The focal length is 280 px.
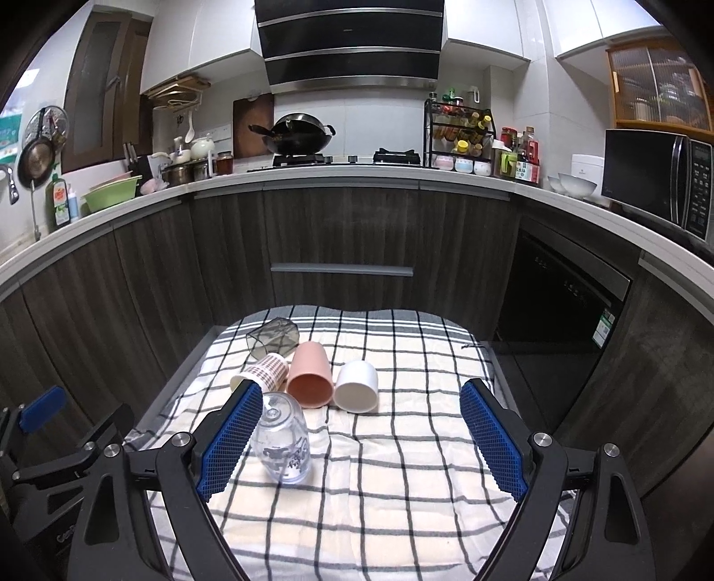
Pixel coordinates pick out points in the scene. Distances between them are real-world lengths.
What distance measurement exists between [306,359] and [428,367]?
232 millimetres

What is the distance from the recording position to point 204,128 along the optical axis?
1267mm

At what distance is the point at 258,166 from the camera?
1417mm

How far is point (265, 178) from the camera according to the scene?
92.3 centimetres

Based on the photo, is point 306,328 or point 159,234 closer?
point 306,328

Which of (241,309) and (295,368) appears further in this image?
(241,309)

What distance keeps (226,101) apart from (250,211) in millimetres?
970

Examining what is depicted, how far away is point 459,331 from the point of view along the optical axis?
61.4 centimetres

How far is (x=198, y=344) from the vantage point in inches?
46.59

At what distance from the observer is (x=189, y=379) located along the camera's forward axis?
1083 mm

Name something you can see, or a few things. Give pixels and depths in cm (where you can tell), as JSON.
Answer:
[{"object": "dark see-through cup", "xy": [273, 335]}, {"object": "checked cloth", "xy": [401, 469], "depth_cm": 32.6}, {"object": "clear cup", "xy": [283, 439]}, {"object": "white cup", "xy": [357, 385], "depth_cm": 39.0}, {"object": "pink cup", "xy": [309, 373], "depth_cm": 39.5}, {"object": "striped cup", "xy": [263, 375], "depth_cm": 40.1}]

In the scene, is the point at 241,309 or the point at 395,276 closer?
the point at 395,276

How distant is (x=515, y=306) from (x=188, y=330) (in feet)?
4.651

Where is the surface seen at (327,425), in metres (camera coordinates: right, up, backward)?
(-0.051, -0.182, -0.393)

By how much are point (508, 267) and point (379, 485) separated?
1015mm

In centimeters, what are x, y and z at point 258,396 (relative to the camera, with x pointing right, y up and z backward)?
(-4.3, -3.8, -10.5)

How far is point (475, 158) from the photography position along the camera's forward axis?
1.094 meters

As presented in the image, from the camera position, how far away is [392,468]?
32.8 cm
